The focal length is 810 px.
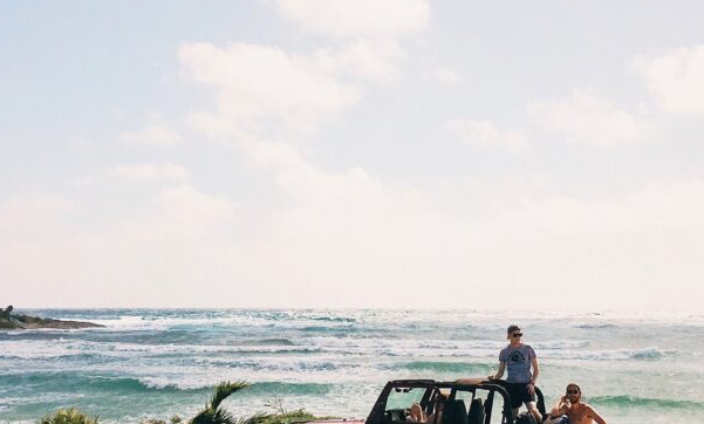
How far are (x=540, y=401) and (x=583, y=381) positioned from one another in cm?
3416

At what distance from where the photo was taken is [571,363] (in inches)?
2120

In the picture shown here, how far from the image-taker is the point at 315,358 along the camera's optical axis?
5991 centimetres

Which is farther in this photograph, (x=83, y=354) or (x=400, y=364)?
(x=83, y=354)

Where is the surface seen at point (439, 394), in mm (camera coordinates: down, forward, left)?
(2572, 11629, -1266)

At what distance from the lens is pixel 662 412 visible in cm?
3354

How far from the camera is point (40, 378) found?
151 ft

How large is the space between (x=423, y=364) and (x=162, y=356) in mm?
21658

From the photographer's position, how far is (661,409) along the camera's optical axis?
3437 cm

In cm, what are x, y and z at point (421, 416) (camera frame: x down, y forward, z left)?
(284, 1151, -99)

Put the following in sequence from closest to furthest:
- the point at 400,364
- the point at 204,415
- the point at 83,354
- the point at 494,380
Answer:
the point at 494,380
the point at 204,415
the point at 400,364
the point at 83,354

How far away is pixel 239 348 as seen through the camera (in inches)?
2817

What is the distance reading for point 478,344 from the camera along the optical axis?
7935 cm

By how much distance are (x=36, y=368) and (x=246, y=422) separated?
3874 centimetres

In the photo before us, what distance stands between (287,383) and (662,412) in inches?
745

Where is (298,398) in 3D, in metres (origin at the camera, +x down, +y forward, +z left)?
(8.68, 38.91, 2.41)

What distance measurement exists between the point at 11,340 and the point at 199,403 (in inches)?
2169

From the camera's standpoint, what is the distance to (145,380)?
45.6 metres

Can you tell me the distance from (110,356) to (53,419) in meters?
46.5

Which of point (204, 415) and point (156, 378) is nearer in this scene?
point (204, 415)

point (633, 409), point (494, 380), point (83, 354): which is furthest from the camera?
point (83, 354)

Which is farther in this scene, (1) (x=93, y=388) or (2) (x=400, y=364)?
(2) (x=400, y=364)

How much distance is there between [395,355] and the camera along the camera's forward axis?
206 ft
